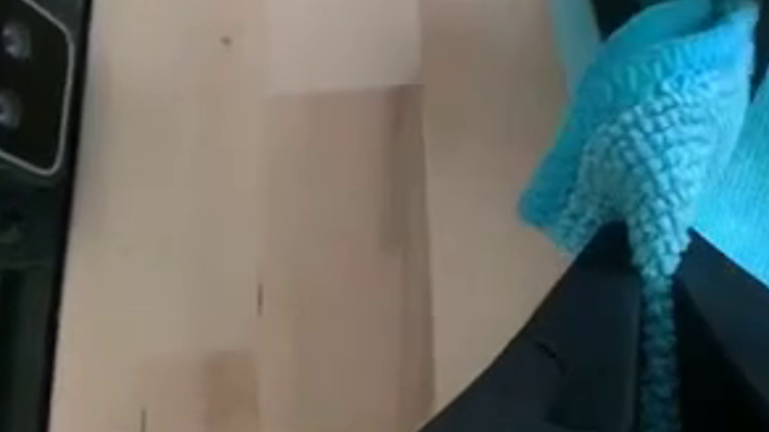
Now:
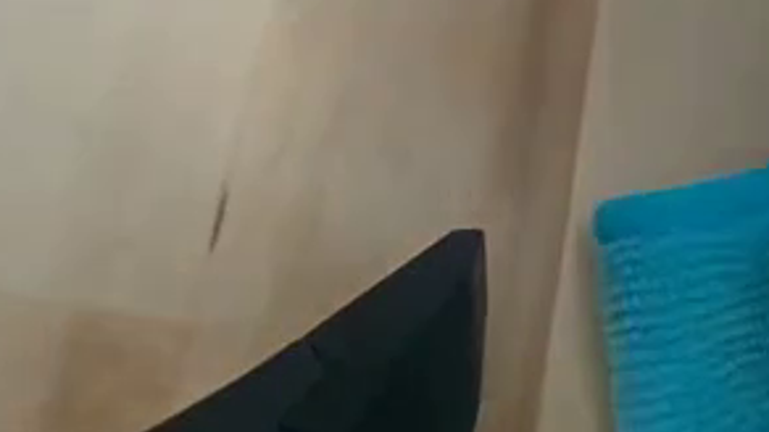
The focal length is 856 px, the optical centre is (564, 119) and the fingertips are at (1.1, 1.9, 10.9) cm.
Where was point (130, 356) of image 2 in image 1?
[234, 371]
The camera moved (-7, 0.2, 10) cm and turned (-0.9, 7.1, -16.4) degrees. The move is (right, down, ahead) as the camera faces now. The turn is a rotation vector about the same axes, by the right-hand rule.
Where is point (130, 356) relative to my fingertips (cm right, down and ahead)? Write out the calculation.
Match in image 1: (234, 371)
Lens distortion: small
Without the rotation = (234, 371) rotated by (0.9, -7.1, 16.4) degrees = (47, 247)
Parallax in y = 247 - 356 = -109 px
Pixels from centre = 247 - 119 = 128 px
Depth = (focal length * move down - pixels from centre * move ahead) / parallax = (856 * 0.2 - 128 * 10) / (-109) = (171.2 - 1280) / (-109) = -1108.8 / (-109) = 10.2 cm
Right of the camera = (x - centre x) * depth / focal length = (130 - 564) * 10.2 / 856 = -5.2 cm
Down from the camera = (y - centre y) * depth / focal length = (356 - 119) * 10.2 / 856 = 2.8 cm
From the fingertips = (right, down, depth) - fingertips = (-5.2, 2.8, 10.2) - (1.1, 1.9, 10.9) = (-6.3, 0.9, -0.7) cm
Would the fingertips close on that exact spot? no
